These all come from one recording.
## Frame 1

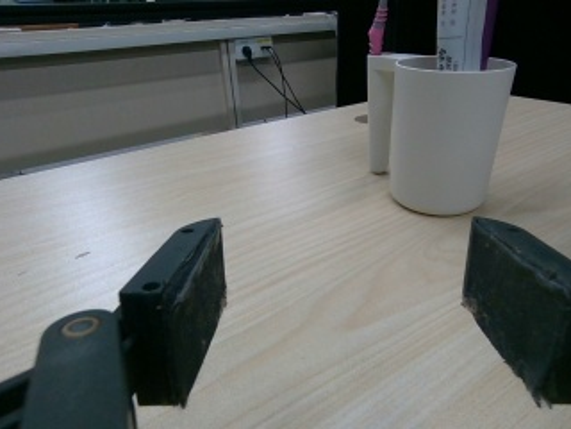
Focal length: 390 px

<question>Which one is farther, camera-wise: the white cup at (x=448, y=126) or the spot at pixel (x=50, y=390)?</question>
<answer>white cup at (x=448, y=126)</answer>
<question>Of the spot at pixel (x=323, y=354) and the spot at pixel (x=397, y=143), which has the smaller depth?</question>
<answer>spot at pixel (x=323, y=354)</answer>
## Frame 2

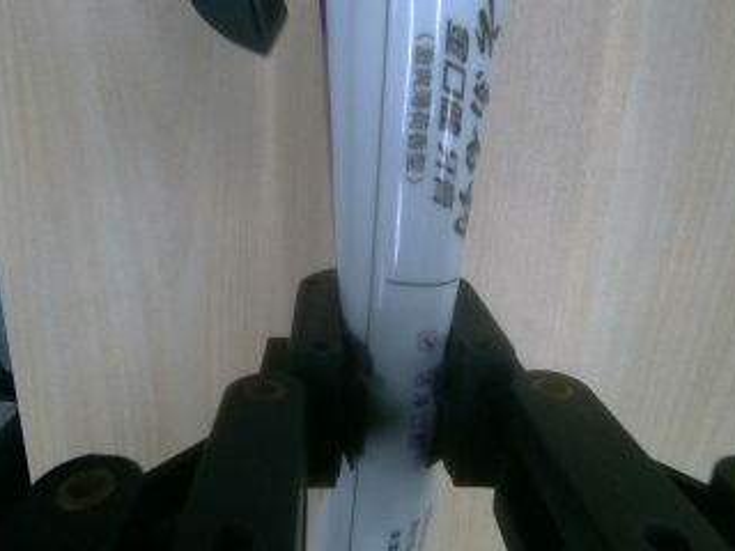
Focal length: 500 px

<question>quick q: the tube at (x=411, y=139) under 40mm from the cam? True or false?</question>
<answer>False.</answer>
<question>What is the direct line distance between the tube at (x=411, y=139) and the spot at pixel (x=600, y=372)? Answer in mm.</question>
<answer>129</answer>
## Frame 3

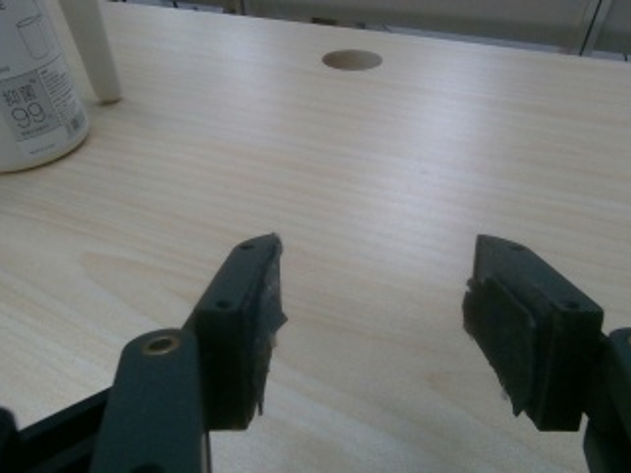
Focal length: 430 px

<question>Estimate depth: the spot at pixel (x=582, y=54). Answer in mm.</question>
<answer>1350</answer>
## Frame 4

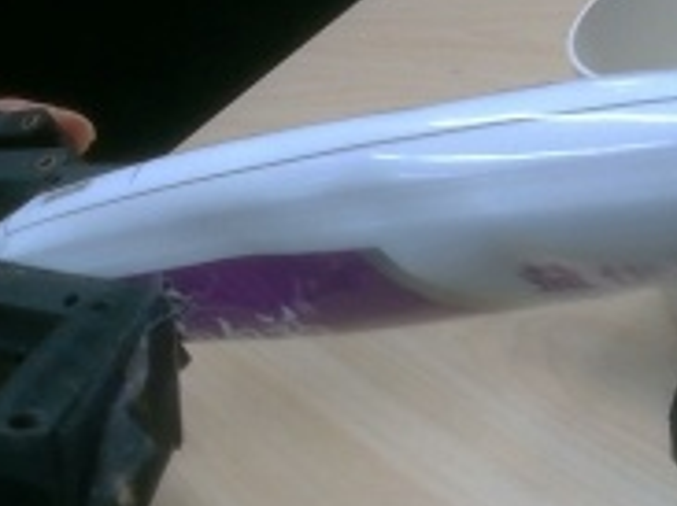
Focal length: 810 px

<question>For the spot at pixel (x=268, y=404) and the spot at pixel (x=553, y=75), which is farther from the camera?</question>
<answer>spot at pixel (x=553, y=75)</answer>
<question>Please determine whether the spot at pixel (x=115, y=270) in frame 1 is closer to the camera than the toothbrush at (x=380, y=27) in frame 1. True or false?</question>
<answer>True.</answer>
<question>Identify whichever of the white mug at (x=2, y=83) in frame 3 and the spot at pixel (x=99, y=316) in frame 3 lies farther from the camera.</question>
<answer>white mug at (x=2, y=83) in frame 3</answer>
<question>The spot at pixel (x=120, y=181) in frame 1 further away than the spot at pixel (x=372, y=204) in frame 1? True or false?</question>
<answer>True.</answer>
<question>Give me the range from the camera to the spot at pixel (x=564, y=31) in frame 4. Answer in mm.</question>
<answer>431</answer>
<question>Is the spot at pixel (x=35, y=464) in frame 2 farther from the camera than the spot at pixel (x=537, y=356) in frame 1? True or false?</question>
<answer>True.</answer>
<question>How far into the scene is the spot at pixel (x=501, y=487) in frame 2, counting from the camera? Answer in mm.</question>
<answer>72</answer>
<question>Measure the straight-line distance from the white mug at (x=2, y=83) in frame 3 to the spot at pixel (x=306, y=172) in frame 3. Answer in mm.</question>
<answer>146</answer>
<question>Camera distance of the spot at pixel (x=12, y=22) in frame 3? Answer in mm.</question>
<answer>195</answer>
